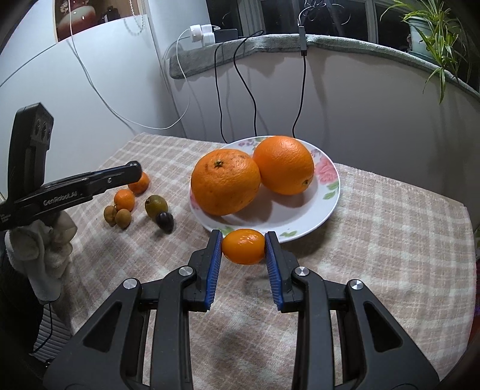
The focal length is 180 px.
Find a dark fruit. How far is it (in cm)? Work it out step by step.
Location: (164, 220)
Endpoints: (164, 211), (164, 232)
Size in pixels = 232 - 211 = 21 px
Physical size ≈ 2.5 cm
Depth = focal length * physical size / size in pixels = 180 * 2.5 / 21 = 21.4 cm
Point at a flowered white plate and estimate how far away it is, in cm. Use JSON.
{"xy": [294, 215], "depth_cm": 19.4}
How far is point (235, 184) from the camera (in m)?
0.170
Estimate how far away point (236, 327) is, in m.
0.126
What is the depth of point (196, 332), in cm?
12.4
